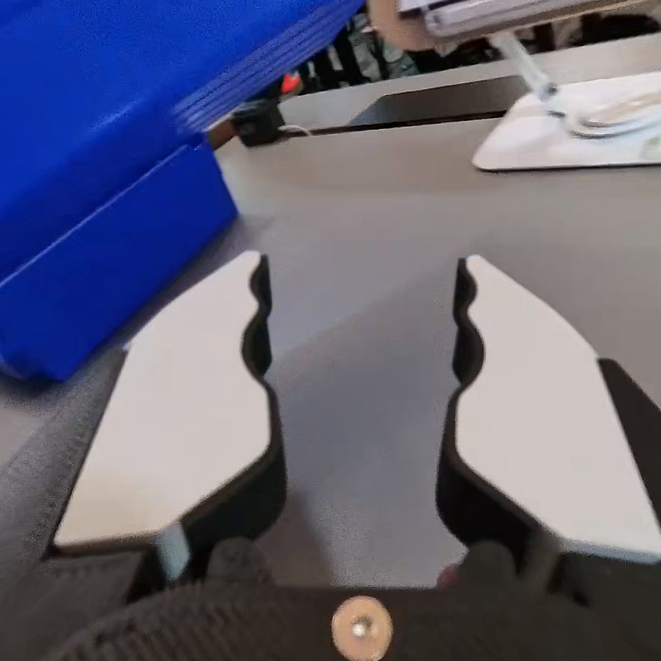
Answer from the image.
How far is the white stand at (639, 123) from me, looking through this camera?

Around 14.9 inches

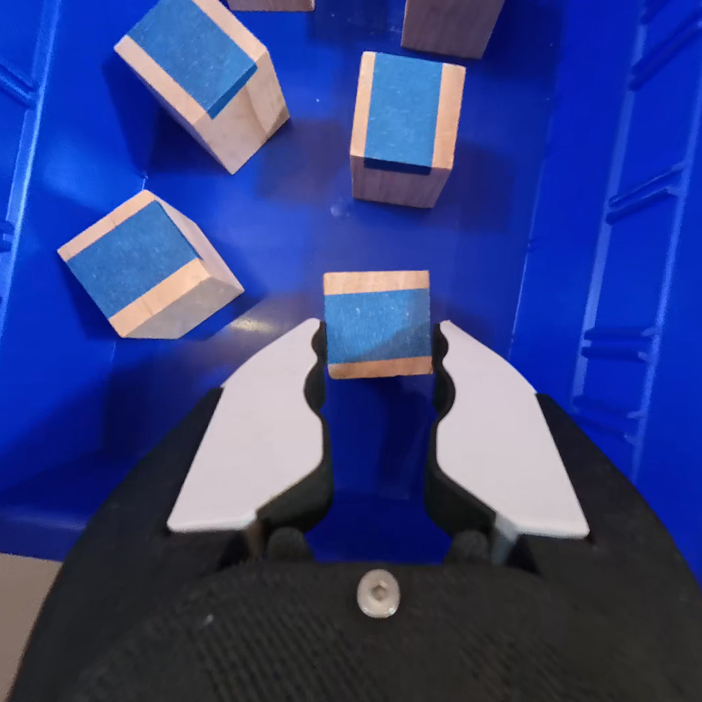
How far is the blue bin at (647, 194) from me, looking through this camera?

Around 3.9 inches

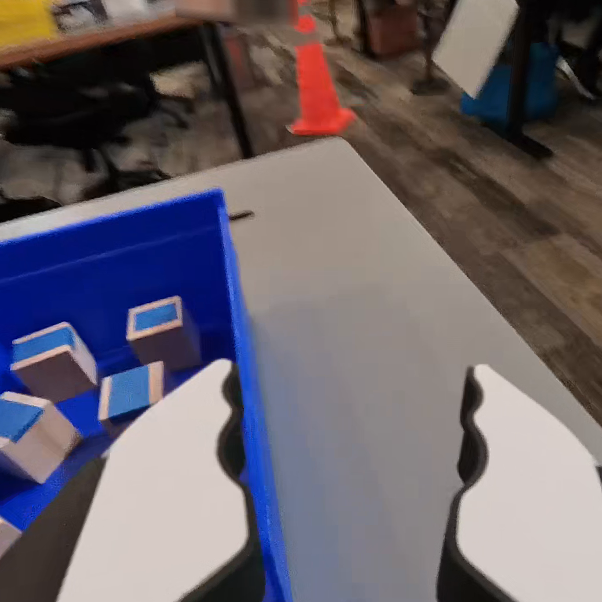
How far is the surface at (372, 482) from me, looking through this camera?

Around 9.7 inches

